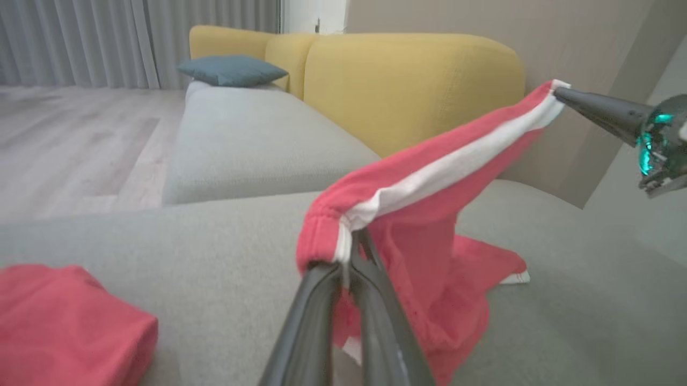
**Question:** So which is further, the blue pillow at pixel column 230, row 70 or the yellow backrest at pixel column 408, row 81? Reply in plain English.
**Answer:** When the blue pillow at pixel column 230, row 70 and the yellow backrest at pixel column 408, row 81 are compared by camera distance, the farther is the blue pillow.

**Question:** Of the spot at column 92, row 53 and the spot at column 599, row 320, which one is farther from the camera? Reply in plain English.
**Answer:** Looking at the spot at column 599, row 320 and the spot at column 92, row 53, the one further back is the spot at column 92, row 53.

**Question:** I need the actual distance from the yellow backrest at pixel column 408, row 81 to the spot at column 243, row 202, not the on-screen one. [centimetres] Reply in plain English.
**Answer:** The actual distance between the yellow backrest at pixel column 408, row 81 and the spot at column 243, row 202 is close to 55.7 cm.

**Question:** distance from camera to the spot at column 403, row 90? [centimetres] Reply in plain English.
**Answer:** The distance between the camera and the spot at column 403, row 90 comes out to 72.2 cm.

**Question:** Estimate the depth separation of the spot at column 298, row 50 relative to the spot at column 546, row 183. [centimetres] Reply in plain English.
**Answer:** The spot at column 298, row 50 is more remote from the camera than the spot at column 546, row 183 by 82.5 cm.

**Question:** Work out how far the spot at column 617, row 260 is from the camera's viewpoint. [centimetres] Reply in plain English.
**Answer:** From the lens, the spot at column 617, row 260 is about 38.6 cm away.

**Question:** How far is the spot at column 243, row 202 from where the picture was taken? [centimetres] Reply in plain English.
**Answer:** The range from the camera to the spot at column 243, row 202 is 39.8 cm.

